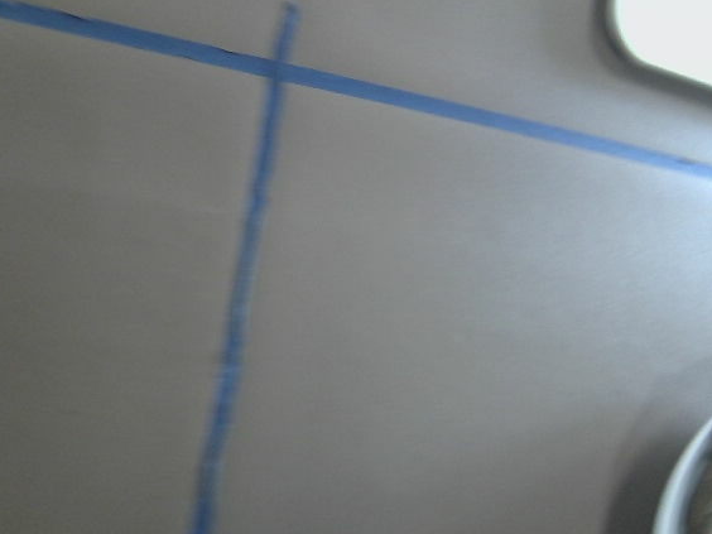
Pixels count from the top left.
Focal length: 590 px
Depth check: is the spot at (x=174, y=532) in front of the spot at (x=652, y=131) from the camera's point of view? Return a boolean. True
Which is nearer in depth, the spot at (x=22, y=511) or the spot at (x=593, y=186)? The spot at (x=22, y=511)
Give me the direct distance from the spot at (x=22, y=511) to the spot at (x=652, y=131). About 44.5 cm
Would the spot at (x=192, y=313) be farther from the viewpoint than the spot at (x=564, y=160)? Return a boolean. False
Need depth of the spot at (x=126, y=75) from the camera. About 29.3 cm
